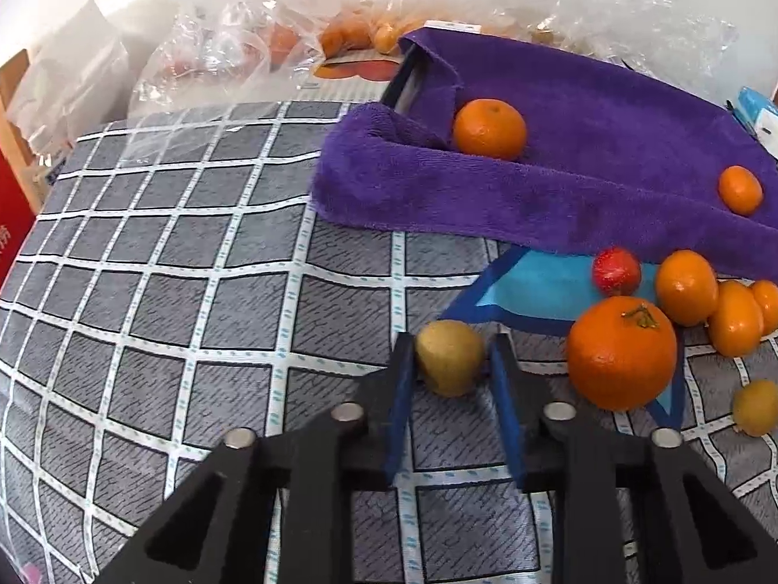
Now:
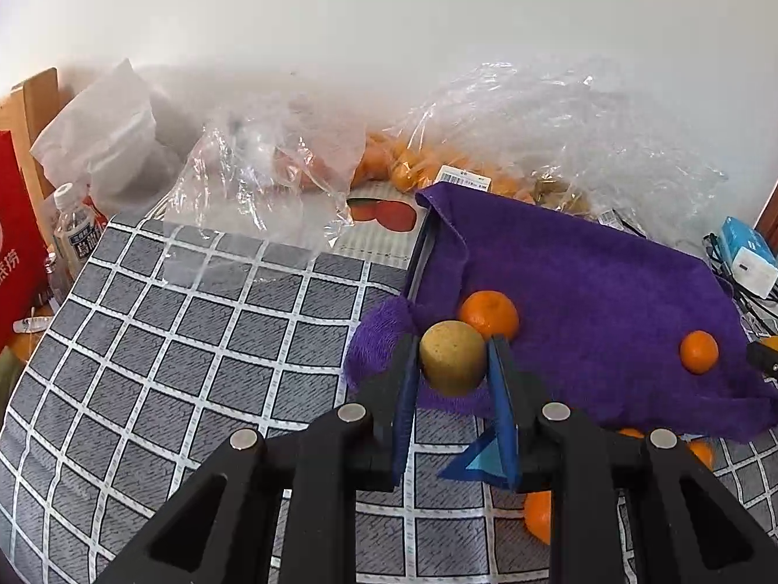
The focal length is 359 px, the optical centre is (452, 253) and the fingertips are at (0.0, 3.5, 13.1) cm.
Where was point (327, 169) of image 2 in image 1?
[301, 37]
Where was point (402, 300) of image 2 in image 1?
[382, 107]
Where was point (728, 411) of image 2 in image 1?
out of view
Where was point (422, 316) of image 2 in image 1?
[406, 126]
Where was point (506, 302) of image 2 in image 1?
[510, 110]
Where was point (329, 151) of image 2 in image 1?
[300, 16]
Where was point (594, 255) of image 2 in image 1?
[607, 97]
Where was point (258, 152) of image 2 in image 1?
[225, 35]
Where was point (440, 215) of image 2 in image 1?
[425, 50]
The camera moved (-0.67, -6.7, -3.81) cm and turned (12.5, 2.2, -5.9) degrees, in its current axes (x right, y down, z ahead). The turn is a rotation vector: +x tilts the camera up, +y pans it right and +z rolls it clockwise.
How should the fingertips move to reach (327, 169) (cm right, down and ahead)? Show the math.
Same point in image 1: (301, 37)
Lens distortion: too large to triangulate
Estimated depth: about 29.6 cm
Right of the camera: about -11.0 cm
Down from the camera: about -7.4 cm
Offset = (right, down, depth) - fingertips = (-11.0, -7.4, 29.6) - (0.0, 3.5, 13.1) = (-11.0, -10.9, 16.5) cm
Between the fingers? no
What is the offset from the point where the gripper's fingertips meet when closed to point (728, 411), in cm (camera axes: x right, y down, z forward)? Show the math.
Same point in image 1: out of view, so can't triangulate
Estimated depth: about 19.4 cm
Right of the camera: about 21.3 cm
Down from the camera: about 12.2 cm
Offset = (right, down, depth) - fingertips = (21.3, 12.2, 19.4) - (0.0, 3.5, 13.1) = (21.3, 8.7, 6.3) cm
Between the fingers? no
